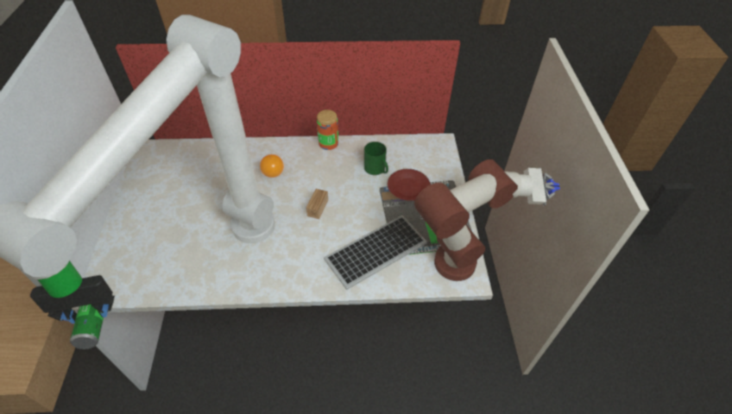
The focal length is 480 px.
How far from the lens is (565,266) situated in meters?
1.498

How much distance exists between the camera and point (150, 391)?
183.4 cm

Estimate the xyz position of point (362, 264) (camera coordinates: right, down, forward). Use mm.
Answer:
(-12, 173, 1446)

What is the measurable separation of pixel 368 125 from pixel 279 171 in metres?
0.540

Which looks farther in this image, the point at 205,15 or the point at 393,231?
the point at 205,15

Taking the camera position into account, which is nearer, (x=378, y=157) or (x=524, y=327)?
(x=378, y=157)

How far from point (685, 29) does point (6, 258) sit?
8.769 feet

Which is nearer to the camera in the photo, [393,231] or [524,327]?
[393,231]

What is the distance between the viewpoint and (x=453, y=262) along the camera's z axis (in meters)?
1.406

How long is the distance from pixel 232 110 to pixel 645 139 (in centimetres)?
216.2

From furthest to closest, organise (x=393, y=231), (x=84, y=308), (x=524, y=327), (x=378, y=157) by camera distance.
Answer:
(x=524, y=327) > (x=378, y=157) > (x=393, y=231) > (x=84, y=308)

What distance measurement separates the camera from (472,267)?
142.3 centimetres

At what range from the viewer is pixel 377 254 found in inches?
57.98

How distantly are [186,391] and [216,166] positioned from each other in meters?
0.867

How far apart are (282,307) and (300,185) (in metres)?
0.656

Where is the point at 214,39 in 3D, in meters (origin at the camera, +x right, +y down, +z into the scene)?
(-0.312, -0.346, 0.991)

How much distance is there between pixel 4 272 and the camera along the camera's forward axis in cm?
192.4

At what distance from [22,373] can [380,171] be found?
142.7 cm

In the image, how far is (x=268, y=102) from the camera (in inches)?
75.70

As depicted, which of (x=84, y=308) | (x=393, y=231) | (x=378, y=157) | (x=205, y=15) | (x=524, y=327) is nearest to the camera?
(x=84, y=308)

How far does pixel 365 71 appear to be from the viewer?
6.011 feet

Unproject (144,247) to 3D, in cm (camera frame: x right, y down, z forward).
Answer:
(-68.9, 12.5, 149.8)

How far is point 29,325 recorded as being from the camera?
1782 mm
